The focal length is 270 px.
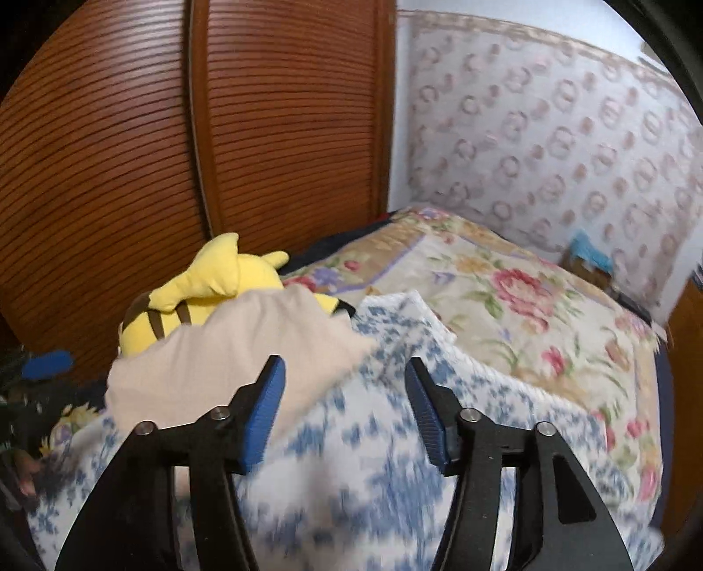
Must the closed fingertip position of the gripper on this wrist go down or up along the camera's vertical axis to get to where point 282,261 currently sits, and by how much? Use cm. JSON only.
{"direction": "up", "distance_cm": 11.7}

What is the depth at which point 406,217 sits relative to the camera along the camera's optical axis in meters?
1.105

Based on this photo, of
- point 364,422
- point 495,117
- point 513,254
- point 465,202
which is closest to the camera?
point 364,422

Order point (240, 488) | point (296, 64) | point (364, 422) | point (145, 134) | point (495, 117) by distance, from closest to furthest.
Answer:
point (240, 488)
point (364, 422)
point (145, 134)
point (296, 64)
point (495, 117)

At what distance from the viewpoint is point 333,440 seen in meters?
0.190

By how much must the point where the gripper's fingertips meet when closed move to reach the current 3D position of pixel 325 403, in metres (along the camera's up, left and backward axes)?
(-0.059, 0.017, -0.088)

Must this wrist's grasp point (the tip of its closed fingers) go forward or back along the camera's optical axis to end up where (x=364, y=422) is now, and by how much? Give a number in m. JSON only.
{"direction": "forward", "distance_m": 0.075}

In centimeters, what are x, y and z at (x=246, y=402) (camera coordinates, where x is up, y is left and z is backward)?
(-3.7, 3.2, -8.1)

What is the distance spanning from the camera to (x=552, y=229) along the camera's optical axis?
1319 mm

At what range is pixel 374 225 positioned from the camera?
1.052 m

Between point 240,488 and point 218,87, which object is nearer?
point 240,488

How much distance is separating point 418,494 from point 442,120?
1977 millimetres

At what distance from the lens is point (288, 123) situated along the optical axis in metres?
0.652

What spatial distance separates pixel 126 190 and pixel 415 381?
0.679 m

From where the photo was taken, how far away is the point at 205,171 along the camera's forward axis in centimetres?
54.8

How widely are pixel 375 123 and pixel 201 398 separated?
3.433 ft

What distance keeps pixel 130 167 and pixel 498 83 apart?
6.158 ft

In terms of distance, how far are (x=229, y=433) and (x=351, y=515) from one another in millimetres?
144

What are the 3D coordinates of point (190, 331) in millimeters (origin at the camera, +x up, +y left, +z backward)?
(-39, 149, -231)

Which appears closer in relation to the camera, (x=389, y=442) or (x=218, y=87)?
(x=389, y=442)

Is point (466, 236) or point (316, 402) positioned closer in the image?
point (316, 402)

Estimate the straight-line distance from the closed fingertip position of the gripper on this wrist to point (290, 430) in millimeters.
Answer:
111

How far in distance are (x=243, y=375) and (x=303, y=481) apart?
0.312 feet

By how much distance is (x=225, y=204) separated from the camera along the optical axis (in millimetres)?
633

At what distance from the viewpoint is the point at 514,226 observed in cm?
151.5

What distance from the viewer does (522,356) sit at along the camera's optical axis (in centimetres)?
56.9

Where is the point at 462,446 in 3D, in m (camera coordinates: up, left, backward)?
(-0.045, -0.034, -0.063)
